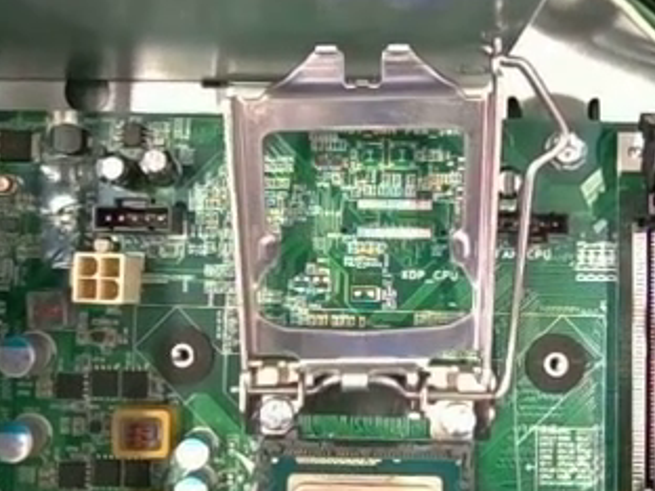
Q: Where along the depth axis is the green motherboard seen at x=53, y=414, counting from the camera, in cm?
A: Approximately 17.1 cm.
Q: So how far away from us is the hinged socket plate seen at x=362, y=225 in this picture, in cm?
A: Approximately 17.0 cm.
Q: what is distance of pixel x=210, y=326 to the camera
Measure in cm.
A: Approximately 17.0 cm.
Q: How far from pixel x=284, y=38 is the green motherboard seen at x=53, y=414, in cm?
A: Approximately 8.9 cm.
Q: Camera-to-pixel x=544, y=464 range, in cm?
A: Approximately 16.6 cm.
